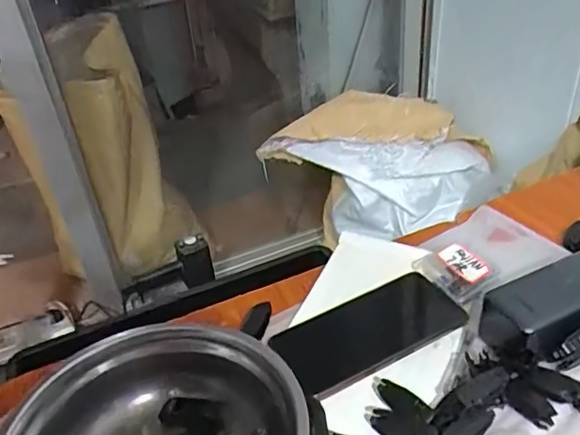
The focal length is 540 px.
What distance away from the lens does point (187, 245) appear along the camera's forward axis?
118.0 cm

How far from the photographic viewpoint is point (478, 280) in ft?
1.606

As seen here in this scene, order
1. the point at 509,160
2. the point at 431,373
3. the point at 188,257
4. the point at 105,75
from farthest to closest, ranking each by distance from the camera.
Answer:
1. the point at 509,160
2. the point at 188,257
3. the point at 105,75
4. the point at 431,373

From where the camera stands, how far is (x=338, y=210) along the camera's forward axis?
120.4 cm

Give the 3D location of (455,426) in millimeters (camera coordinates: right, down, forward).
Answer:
(121, 153, 395)

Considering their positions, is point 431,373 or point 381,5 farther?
point 381,5

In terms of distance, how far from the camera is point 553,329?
0.426 m

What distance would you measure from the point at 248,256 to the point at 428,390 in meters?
0.924

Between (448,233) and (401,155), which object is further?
(401,155)

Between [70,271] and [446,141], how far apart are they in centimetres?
104.1

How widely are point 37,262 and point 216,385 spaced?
1227 millimetres

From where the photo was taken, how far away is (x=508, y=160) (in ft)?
4.713

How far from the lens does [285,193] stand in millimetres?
1375

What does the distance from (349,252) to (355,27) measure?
87.0 cm

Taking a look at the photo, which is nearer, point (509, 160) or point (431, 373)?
point (431, 373)

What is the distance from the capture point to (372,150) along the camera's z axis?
1108mm

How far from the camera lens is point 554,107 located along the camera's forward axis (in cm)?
137.5

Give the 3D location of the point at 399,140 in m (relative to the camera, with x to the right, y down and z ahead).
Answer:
(0.224, -0.158, 1.101)

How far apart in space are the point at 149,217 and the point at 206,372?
2.728 ft

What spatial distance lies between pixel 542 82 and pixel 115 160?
40.78 inches

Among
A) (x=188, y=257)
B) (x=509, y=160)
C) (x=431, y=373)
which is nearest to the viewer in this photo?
(x=431, y=373)

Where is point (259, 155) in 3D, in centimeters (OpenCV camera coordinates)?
(-6.8, -13.6, 118.4)

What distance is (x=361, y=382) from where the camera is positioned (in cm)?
44.0
